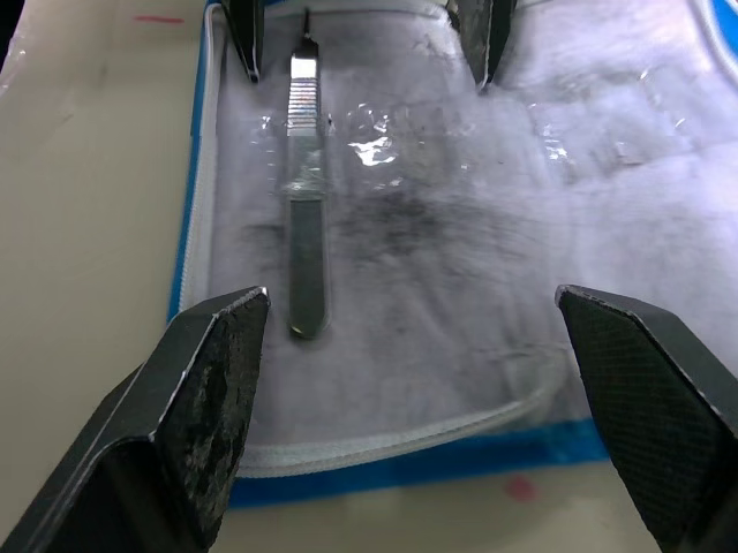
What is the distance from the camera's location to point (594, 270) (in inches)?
4.46

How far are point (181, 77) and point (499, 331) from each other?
0.417 ft

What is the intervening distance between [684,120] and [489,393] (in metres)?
0.11

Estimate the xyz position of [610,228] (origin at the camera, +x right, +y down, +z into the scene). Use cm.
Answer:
(6.5, -1.1, 11.9)

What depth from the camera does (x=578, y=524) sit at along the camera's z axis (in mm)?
90

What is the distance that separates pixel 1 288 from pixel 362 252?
8.6 cm

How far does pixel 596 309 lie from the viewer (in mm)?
85

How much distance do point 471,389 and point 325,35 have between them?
12.6 centimetres

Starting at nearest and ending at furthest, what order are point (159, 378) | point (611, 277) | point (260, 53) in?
point (159, 378) → point (611, 277) → point (260, 53)

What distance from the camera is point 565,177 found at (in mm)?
127

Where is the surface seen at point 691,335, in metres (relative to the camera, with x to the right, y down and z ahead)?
(0.049, 0.010, 0.067)

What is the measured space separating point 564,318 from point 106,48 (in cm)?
16.8

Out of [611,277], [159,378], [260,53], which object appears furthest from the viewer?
[260,53]

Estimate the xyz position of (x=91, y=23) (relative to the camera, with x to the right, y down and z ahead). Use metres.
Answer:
(-0.099, -0.088, 0.160)

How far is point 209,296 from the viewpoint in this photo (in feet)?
0.34

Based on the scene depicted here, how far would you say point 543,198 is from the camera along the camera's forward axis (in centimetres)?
12.4

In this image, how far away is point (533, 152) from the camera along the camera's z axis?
0.434 ft

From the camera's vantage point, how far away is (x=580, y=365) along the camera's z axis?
93 millimetres

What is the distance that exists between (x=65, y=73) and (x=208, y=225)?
0.284 feet

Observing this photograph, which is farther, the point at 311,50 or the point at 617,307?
the point at 311,50

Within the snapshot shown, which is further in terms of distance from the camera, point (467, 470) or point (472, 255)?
point (472, 255)

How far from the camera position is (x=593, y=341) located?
8.7 cm

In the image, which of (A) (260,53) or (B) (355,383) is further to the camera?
(A) (260,53)
